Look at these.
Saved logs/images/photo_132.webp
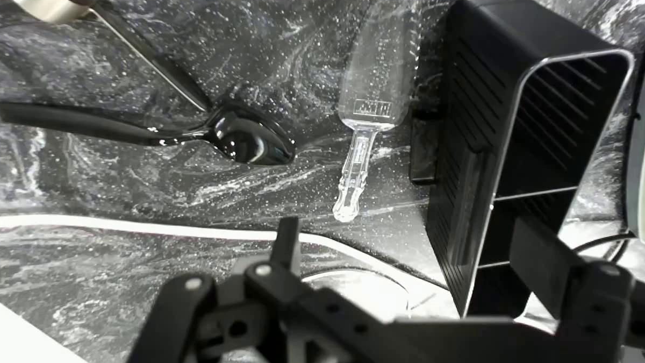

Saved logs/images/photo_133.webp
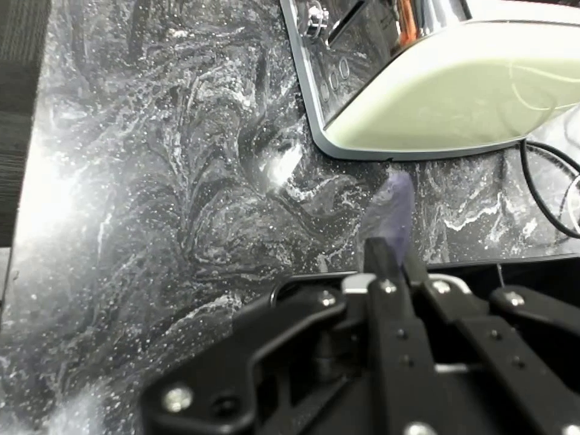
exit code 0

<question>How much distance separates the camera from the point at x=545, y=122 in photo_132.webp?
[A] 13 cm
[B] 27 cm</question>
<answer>B</answer>
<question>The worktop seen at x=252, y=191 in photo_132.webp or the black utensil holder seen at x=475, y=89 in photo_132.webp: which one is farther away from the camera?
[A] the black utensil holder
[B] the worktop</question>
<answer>B</answer>
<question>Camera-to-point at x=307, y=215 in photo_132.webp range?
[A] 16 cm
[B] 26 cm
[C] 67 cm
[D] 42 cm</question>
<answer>D</answer>
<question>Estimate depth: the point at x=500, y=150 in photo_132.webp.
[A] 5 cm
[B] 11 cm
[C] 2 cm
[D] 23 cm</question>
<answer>D</answer>
